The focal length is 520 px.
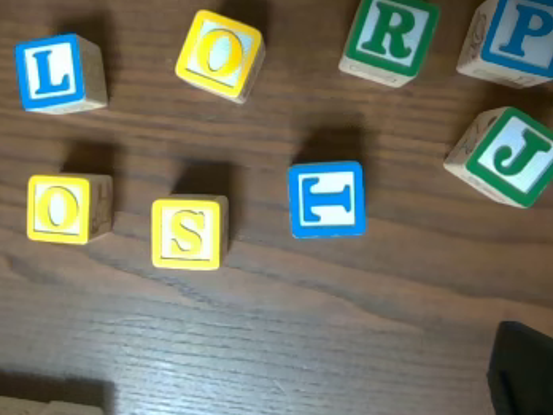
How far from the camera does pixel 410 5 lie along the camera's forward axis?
0.21m

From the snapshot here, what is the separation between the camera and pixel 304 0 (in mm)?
240

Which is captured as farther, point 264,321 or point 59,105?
point 264,321

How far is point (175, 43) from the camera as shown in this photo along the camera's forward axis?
243 millimetres

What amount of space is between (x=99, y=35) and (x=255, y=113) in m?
0.09

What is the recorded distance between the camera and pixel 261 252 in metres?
0.25

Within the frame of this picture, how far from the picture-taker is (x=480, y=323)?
9.91 inches

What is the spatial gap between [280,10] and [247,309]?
144mm

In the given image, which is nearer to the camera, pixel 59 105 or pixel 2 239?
pixel 59 105

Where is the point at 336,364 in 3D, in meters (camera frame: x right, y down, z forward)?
(0.028, 0.076, 0.256)

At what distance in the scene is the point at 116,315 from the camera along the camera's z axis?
0.26 metres

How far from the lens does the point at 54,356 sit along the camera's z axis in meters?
0.26

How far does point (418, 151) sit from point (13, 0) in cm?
21.2

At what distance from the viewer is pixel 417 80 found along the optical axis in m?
0.24

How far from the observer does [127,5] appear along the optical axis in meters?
0.24

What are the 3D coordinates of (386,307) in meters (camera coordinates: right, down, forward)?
(0.051, 0.047, 0.252)

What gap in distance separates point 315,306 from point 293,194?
64mm

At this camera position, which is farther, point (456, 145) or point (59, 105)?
point (456, 145)

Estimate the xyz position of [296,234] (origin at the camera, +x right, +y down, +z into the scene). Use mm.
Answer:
(8, 11, 220)

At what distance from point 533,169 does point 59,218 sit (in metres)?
0.20

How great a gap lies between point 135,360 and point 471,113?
20.0 cm
